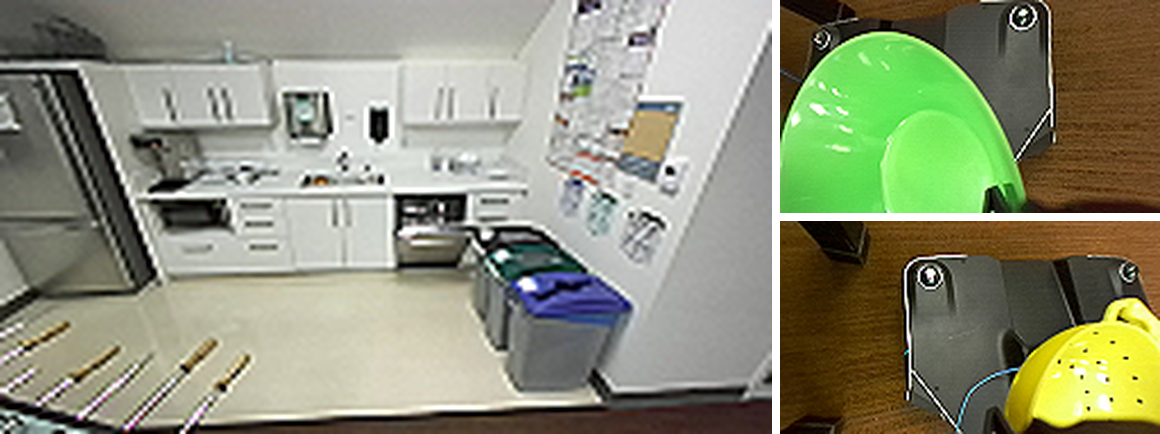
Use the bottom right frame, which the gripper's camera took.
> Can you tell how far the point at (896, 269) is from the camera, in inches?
Around 28.7 in
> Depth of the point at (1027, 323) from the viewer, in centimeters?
Around 50.8 cm
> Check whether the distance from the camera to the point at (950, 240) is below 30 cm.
No
